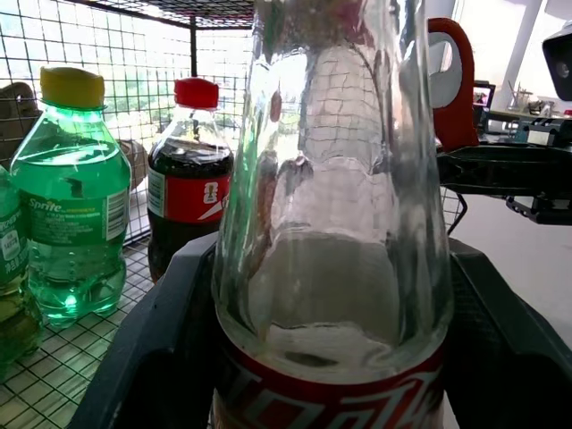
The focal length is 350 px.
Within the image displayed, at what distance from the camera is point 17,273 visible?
0.176 meters

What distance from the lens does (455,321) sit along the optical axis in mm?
67

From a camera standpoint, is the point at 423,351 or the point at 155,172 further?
the point at 155,172

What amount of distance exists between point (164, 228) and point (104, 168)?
0.213ft

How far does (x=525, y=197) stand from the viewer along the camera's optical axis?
19.2 cm

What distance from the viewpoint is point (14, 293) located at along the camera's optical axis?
0.576 feet

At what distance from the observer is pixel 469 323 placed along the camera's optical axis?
6.5 centimetres

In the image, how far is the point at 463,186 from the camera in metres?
0.193

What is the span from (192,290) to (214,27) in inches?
14.44

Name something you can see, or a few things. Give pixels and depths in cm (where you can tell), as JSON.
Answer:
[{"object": "glass bottle", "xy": [331, 267]}, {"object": "green plastic bottle", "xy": [67, 196], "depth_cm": 18.6}]

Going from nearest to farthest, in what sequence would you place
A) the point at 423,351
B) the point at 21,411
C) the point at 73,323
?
the point at 423,351 → the point at 21,411 → the point at 73,323

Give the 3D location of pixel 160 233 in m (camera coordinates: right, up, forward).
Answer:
(-0.091, -0.013, 0.255)

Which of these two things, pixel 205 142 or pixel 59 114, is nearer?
pixel 59 114

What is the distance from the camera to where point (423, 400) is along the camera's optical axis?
6.1 cm

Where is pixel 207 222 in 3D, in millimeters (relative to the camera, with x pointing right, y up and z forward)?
(-55, -5, 248)

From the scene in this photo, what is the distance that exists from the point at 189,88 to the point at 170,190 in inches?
2.62

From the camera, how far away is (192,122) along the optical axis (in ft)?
0.767
